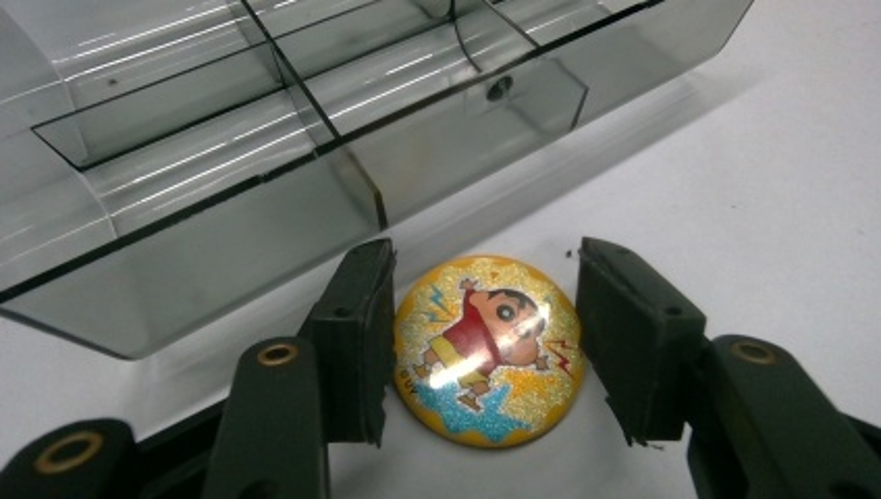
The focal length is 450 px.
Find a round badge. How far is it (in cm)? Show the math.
Pixel: (487, 329)
Endpoints: (490, 256), (490, 445)
Span in the image = 445 - 256 = 189 px
Real span: about 3.7 cm
Distance from the camera = focal length * real span / span in the image = 450 * 3.7 / 189 = 8.8 cm
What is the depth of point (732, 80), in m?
0.151
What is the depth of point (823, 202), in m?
0.127
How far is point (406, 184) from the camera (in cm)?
9.9
